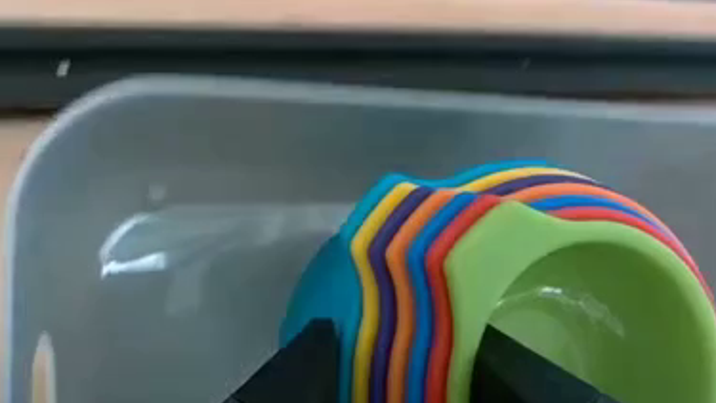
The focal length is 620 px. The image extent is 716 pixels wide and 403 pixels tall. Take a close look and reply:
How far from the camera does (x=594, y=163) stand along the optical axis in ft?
0.547

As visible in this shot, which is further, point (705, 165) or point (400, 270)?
point (705, 165)

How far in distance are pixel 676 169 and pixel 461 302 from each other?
0.378 ft

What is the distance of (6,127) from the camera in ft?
0.575

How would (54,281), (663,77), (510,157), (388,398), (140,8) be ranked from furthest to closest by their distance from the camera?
(663,77)
(140,8)
(510,157)
(54,281)
(388,398)

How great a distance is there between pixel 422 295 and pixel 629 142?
0.335 feet

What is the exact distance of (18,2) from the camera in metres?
0.176

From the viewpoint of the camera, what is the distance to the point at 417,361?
90mm

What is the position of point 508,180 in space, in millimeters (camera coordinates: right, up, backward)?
(27, 4, -111)

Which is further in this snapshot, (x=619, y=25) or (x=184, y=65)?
(x=619, y=25)

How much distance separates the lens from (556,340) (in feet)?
0.404

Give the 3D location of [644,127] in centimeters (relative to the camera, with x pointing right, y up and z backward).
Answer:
(7.6, 2.0, -16.7)

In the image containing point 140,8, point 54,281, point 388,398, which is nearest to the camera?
point 388,398

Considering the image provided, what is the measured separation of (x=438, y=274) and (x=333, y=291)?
2.1cm

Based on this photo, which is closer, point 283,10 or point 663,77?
point 283,10

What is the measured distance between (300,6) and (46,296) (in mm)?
134

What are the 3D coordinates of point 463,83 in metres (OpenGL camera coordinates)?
(0.038, 0.043, -0.232)

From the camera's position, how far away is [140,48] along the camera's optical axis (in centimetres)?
18.6

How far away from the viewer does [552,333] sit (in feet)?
0.403

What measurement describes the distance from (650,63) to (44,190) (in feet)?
0.822

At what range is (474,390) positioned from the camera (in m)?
0.090

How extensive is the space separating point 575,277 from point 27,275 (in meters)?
0.109

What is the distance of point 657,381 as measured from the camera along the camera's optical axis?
118 mm
